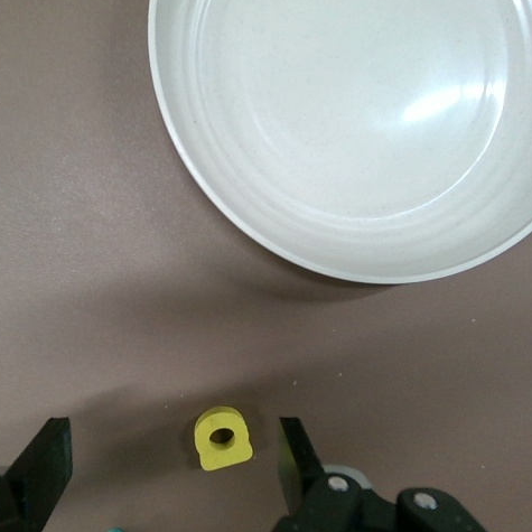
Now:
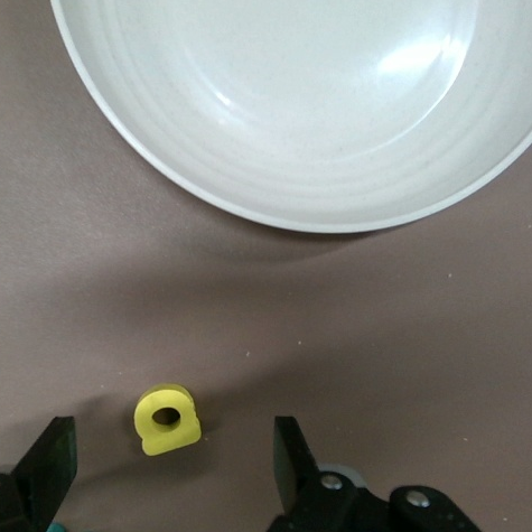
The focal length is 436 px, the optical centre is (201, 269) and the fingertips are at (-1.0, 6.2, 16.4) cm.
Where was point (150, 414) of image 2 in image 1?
[208, 434]
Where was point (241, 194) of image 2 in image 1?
[286, 238]
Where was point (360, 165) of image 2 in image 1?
[398, 222]
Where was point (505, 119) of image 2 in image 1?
[528, 189]
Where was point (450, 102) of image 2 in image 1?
[480, 170]
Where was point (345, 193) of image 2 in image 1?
[384, 247]
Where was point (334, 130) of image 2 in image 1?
[376, 188]
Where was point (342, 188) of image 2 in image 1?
[381, 243]
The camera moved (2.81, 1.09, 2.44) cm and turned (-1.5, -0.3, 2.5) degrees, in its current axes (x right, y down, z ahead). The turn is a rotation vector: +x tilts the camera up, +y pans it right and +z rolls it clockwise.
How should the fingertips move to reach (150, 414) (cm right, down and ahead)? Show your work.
Match in image 1: (208, 434)
Lens distortion: small
Without the rotation = (208, 434) rotated by (1.5, 0.3, -2.5) degrees = (217, 421)
Parallax in x = 217 - 150 = 67 px
Pixels from centre = 217 - 201 = 16 px
Depth = (focal length * move right - pixels from centre * move ahead) / parallax = (436 * 2.81 - 16 * 2.44) / 67 = (1225.16 - 39.04) / 67 = 1186.12 / 67 = 17.7 cm
Right of the camera = (x - centre x) * depth / focal length = (150 - 201) * 17.7 / 436 = -2.1 cm
Down from the camera = (y - centre y) * depth / focal length = (414 - 269) * 17.7 / 436 = 5.9 cm
From the fingertips = (right, down, depth) - fingertips = (-2.1, 5.9, 17.7) - (-1.0, 6.2, 16.4) = (-1.1, -0.3, 1.3) cm
Would closing now pinch that exact spot? maybe
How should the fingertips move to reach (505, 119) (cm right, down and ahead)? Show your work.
Match in image 1: (528, 189)
Lens distortion: small
Without the rotation = (528, 189) rotated by (1.5, 0.3, -2.5) degrees = (529, 162)
Parallax in y = 162 - 119 = 43 px
Pixels from centre = 162 - 269 = -107 px
Depth = (focal length * move down - pixels from centre * move ahead) / parallax = (436 * 1.09 - (-107) * 2.44) / 43 = (475.24 - (-261.08)) / 43 = 736.32 / 43 = 17.1 cm
Right of the camera: about 12.1 cm
Down from the camera: about -6.0 cm
From the fingertips = (right, down, depth) - fingertips = (12.1, -6.0, 17.1) - (-1.0, 6.2, 16.4) = (13.1, -12.2, 0.7) cm
Would closing now pinch that exact spot? no
